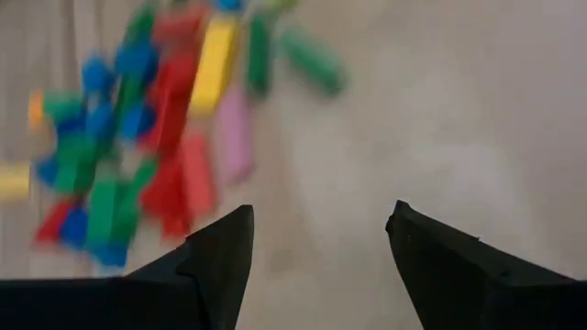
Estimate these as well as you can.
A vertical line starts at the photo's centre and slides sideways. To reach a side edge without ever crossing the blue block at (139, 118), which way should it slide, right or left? Right.
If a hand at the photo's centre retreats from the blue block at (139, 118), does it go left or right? Right.
